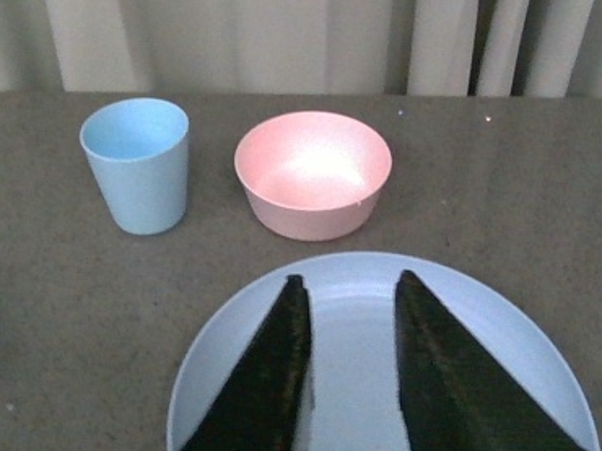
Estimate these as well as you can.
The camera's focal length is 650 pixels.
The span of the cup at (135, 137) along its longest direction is 10.1 centimetres.
